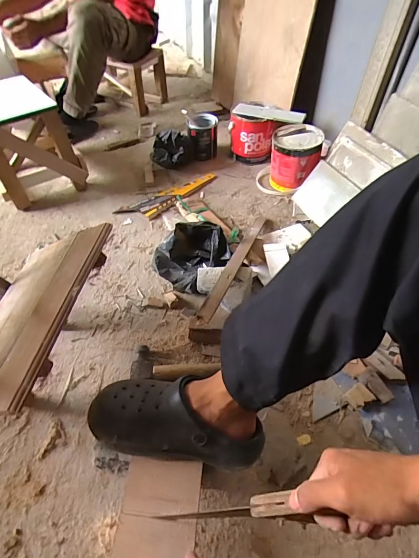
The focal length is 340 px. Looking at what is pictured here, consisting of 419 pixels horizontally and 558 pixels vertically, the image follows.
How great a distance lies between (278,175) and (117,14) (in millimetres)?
724

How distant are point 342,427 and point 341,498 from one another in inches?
17.14

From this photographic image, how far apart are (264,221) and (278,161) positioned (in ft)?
0.646

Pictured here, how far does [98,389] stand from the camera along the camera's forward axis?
69.9 cm

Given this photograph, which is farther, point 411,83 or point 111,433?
point 411,83

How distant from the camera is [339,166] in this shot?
0.974 metres

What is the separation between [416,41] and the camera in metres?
0.899

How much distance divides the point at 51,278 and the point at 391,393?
66.9 centimetres

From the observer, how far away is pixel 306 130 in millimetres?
1044

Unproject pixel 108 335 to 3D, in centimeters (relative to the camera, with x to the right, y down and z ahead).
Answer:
(-23.0, 12.9, 77.9)

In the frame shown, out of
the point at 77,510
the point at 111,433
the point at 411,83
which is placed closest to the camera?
the point at 111,433

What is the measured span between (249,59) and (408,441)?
1224 millimetres

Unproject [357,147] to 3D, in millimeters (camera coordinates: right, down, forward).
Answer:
(401, -355, 928)

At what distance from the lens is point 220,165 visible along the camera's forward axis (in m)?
1.215

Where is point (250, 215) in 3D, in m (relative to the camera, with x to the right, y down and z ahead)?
(0.122, -0.192, 1.032)

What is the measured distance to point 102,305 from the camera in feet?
2.726

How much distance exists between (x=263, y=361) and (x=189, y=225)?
498 millimetres

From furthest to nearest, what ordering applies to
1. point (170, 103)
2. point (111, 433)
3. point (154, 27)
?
point (170, 103), point (154, 27), point (111, 433)

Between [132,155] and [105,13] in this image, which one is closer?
[105,13]

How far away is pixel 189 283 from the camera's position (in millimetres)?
820

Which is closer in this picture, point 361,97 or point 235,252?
point 235,252

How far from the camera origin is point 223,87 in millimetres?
1450

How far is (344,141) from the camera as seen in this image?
3.178 feet
